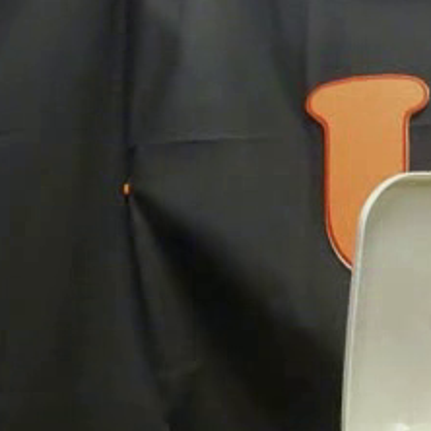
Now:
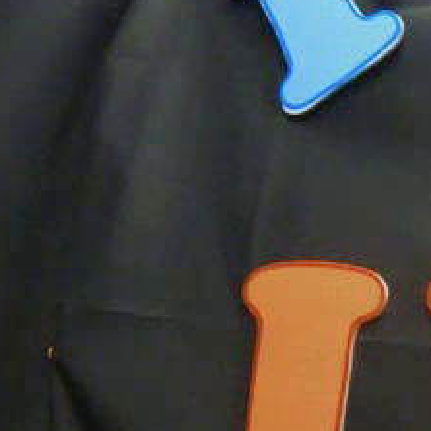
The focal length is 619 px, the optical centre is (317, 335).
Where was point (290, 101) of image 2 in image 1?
out of view
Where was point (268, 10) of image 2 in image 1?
out of view
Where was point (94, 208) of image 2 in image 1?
[151, 66]
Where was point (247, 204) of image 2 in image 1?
[296, 46]
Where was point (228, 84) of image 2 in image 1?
out of view
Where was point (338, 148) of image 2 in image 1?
out of view
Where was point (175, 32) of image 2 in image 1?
out of view
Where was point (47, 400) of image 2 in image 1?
[131, 232]
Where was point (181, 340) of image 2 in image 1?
[256, 156]
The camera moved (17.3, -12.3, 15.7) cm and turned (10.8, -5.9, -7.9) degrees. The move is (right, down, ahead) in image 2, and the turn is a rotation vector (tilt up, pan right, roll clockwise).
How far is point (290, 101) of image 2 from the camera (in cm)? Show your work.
Same point in image 1: out of view, so can't triangulate
Depth by eye ≈ 62.7 cm
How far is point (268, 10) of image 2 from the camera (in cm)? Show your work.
Same point in image 1: out of view, so can't triangulate
Depth by eye ≈ 64.6 cm
